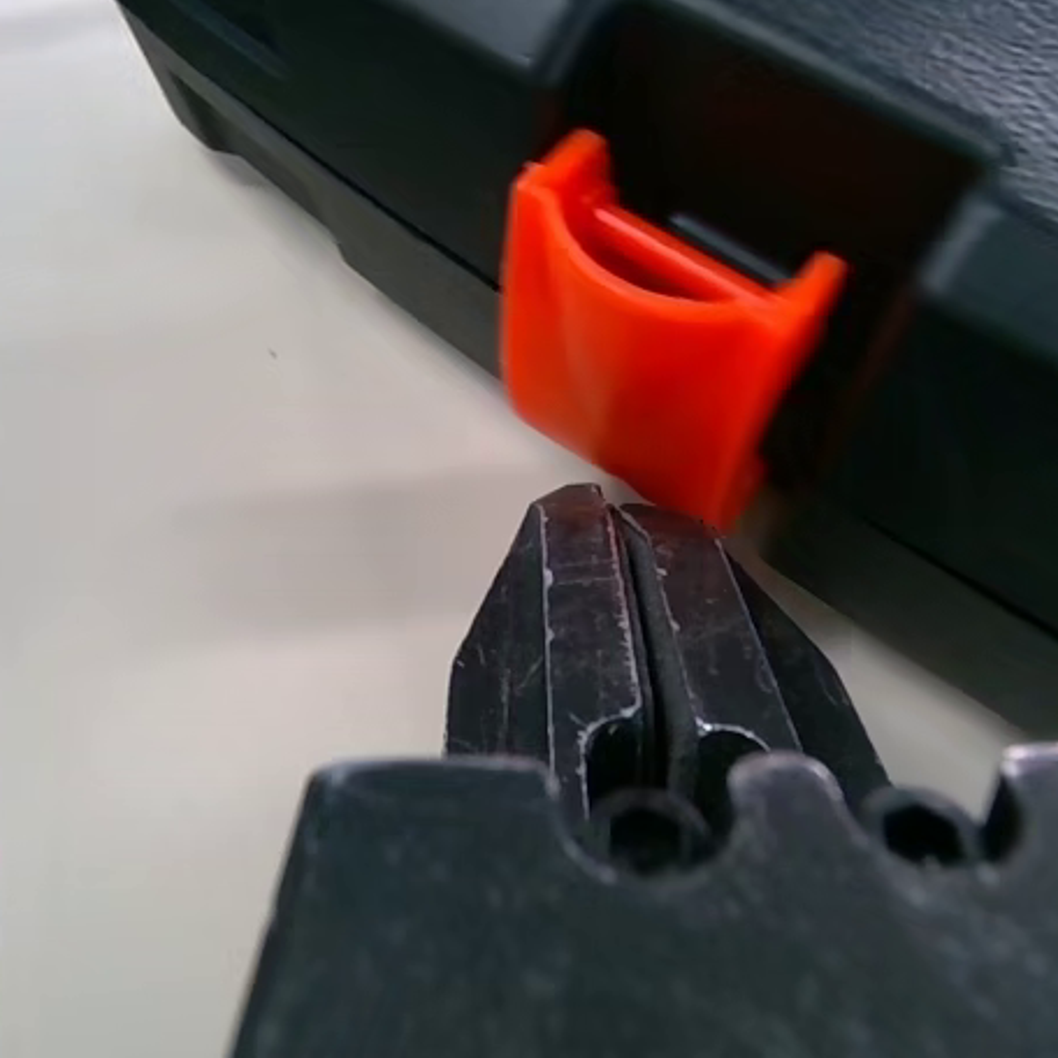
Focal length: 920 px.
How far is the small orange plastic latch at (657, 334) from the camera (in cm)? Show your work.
True size ≈ 2.8 cm
Edges: (504, 255), (781, 398)
Size in pixels = sqrt((781 - 504)^2 + (398 - 255)^2) = 312 px
Depth = focal length * true size / size in pixels = 920 * 2.8 / 312 = 8.3 cm
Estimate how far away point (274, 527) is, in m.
0.130
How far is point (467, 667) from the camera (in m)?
0.071
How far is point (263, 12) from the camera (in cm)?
10.7
